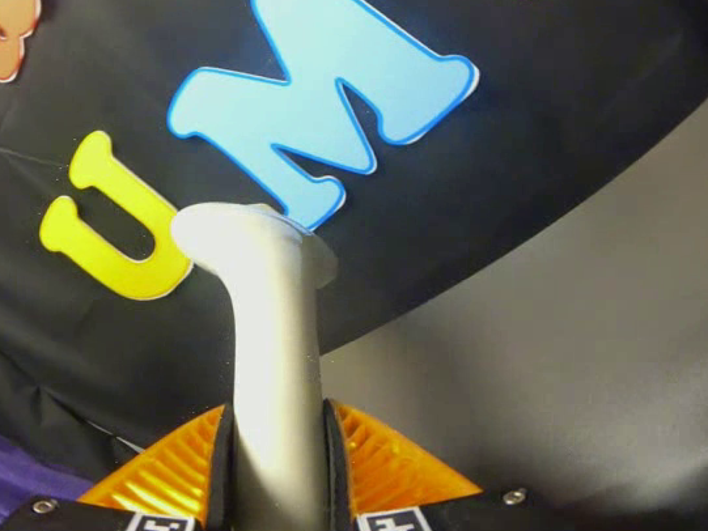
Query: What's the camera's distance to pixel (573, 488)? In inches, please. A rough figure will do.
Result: around 6 in
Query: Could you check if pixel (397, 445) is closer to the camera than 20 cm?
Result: yep
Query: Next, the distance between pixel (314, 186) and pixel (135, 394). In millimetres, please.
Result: around 733 mm
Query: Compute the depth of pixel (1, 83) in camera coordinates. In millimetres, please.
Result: around 515 mm
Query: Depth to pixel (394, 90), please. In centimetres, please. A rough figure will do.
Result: around 50 cm
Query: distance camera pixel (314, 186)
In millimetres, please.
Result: around 590 mm
